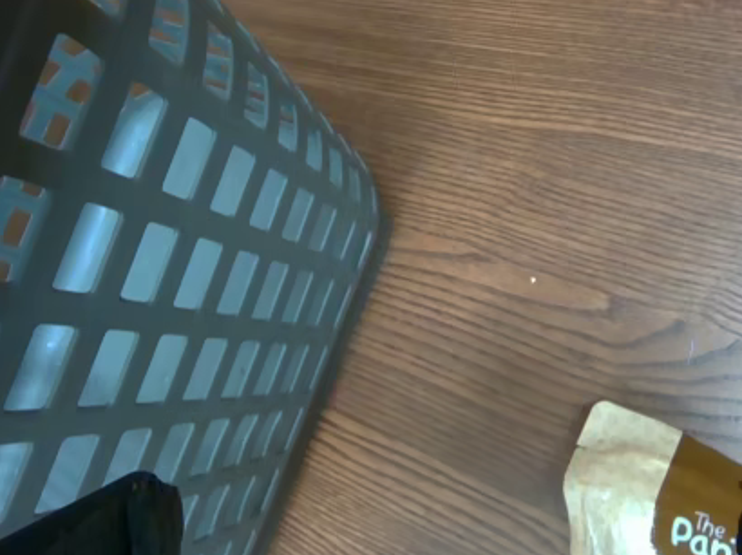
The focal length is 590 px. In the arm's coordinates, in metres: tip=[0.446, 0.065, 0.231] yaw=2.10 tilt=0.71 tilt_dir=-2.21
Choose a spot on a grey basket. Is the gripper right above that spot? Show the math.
Grey basket: pixel (133, 225)
Going straight down, the gripper lands at: (586, 442)
Gap right in the image ≈ -0.113 m
Gap up in the image ≈ 0.070 m
Image right, in the arm's axes = (cos(yaw), sin(yaw)) = (cos(2.10), sin(2.10)) = (-0.505, 0.863)
Image up, in the arm's axes = (-sin(yaw), cos(yaw)) = (-0.863, -0.505)
Move = gap right * image right + gap up * image up = -0.113 * (-0.505, 0.863) + 0.070 * (-0.863, -0.505) = (-0.003, -0.133) m
Target = tip + move = (0.446, 0.065) + (-0.003, -0.133) = (0.443, -0.068) m
Length of the move = sqrt((-0.003)^2 + (-0.133)^2) = 0.133 m
Lined up (within 0.02 m)? 0.133 >= 0.02, so no
